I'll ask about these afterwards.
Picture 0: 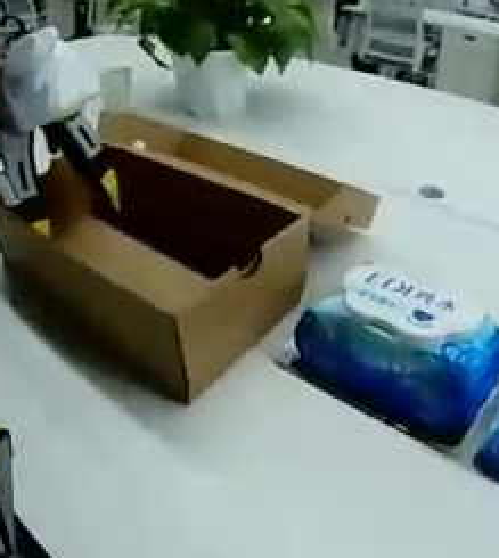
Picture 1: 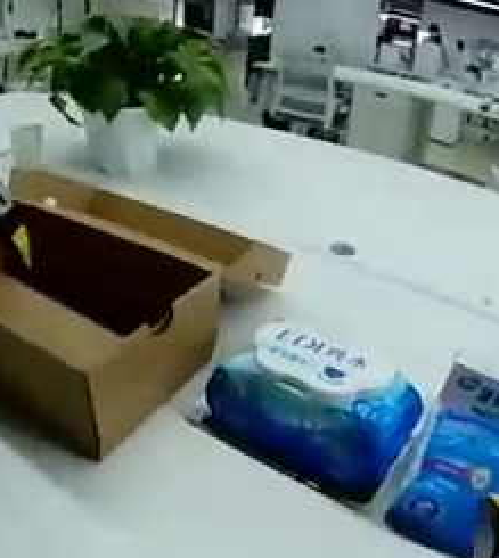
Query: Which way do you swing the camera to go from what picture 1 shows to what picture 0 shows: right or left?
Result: left
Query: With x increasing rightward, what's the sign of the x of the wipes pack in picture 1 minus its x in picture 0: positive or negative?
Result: negative
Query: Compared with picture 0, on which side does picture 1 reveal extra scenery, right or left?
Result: right
